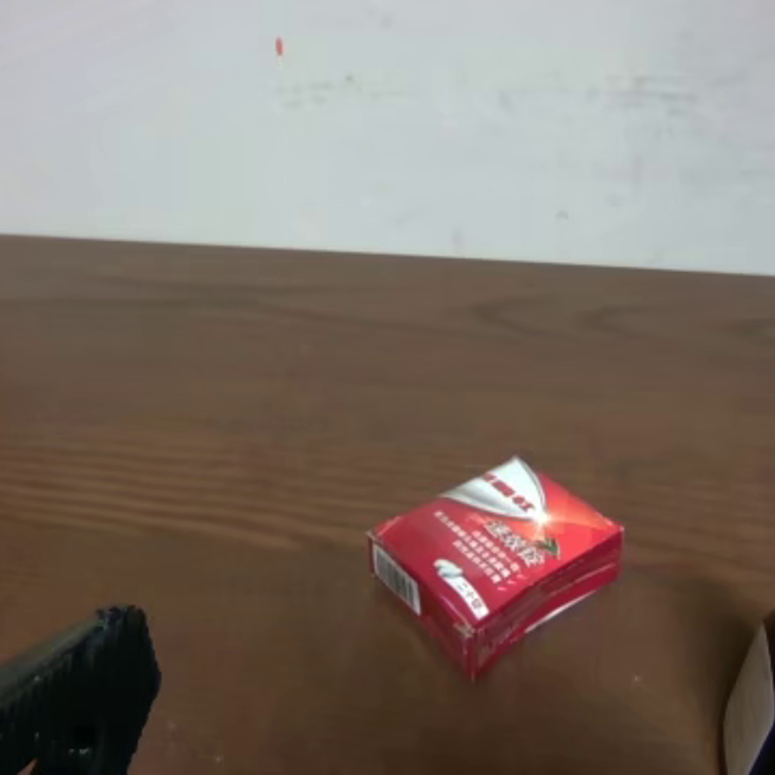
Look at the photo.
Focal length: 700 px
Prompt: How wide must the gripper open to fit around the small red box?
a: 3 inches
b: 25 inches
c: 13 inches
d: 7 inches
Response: a

